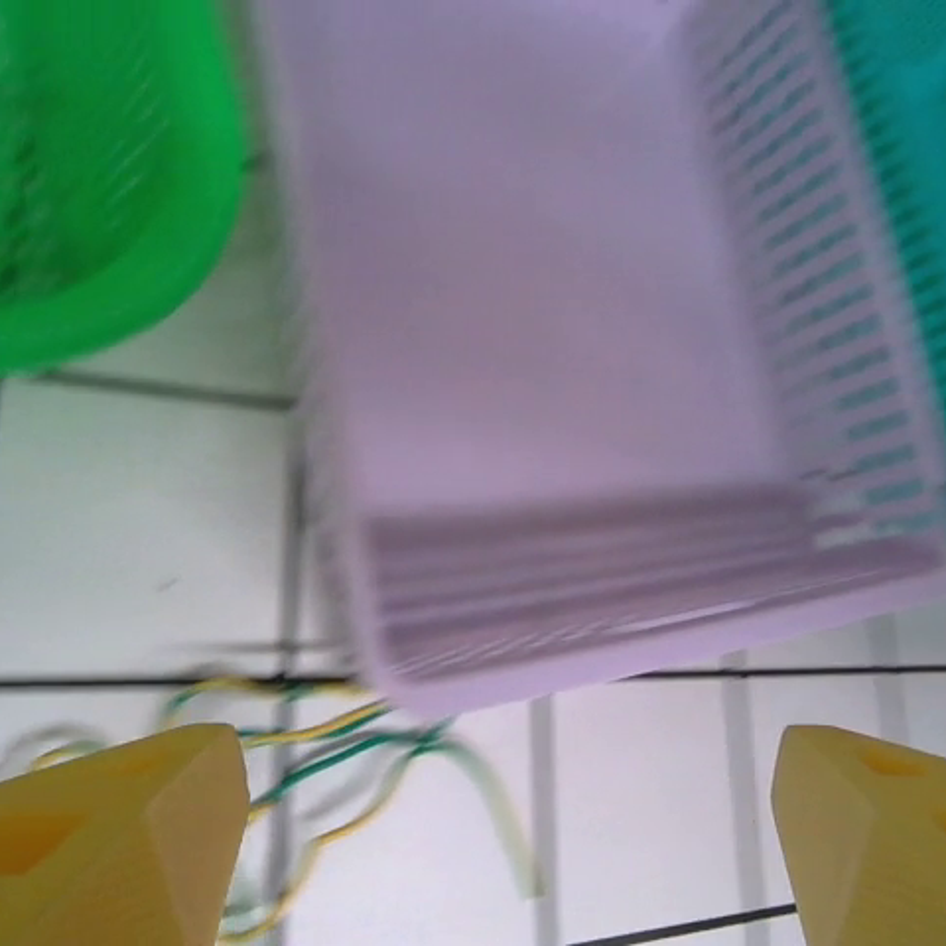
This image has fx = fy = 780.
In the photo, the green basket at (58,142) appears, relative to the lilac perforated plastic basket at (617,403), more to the left.
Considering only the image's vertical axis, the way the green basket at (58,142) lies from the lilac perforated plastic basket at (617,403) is up.
